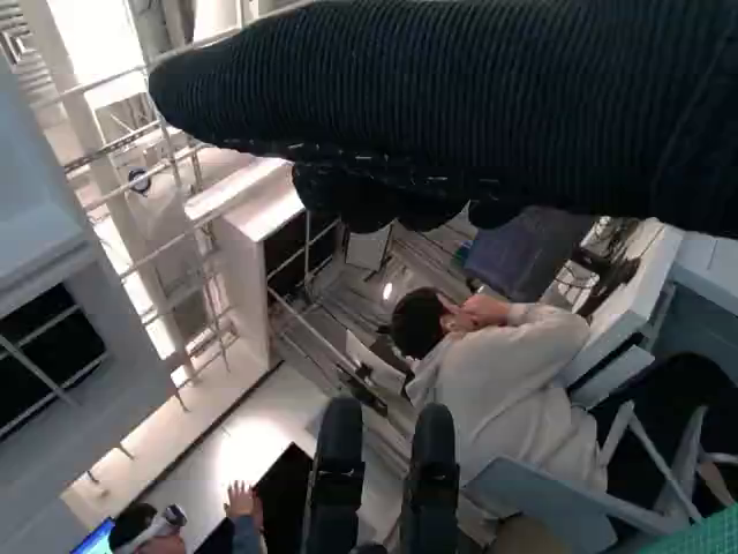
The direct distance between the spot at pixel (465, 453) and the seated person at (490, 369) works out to 19.6 cm.
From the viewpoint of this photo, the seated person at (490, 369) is 103.8 cm away.
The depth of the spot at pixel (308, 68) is 7.3 cm.
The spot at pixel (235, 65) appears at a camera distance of 7.9 cm.
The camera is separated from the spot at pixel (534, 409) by 103.7 cm.
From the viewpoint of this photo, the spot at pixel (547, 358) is 102.9 cm away.
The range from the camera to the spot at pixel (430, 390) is 111.0 cm.
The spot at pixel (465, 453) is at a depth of 104.0 cm.
